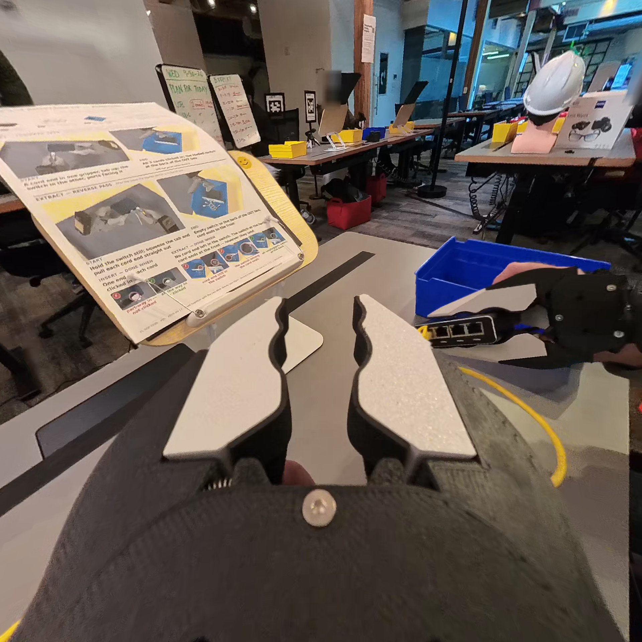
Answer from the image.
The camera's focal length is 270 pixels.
Let me know how far beyond point 40,384 point 444,194 sits along the viewing direction. Answer in millimetres. Digits only.
2120
Work out how far point 40,384 is from point 567,582. Answer in millimetres. Digits only.
2130
Quick one: depth of point 444,300, in millimetres? Digits only.
510
How far does the camera sit from point 305,184, in millimetres? Digits only.
4694
Checking: how far is point 567,582 from my camera right now, in millimetres? Digits only.
44
